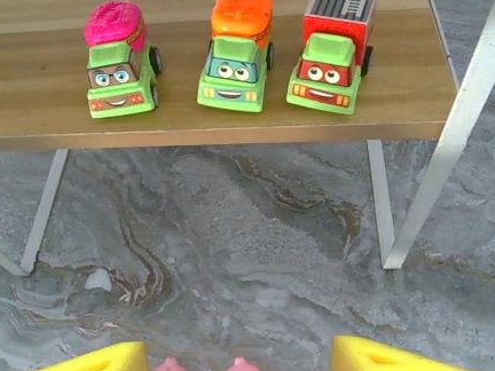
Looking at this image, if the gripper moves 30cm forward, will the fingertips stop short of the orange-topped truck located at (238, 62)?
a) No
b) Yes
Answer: a
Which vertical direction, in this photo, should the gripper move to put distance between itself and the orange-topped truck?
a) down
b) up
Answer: a
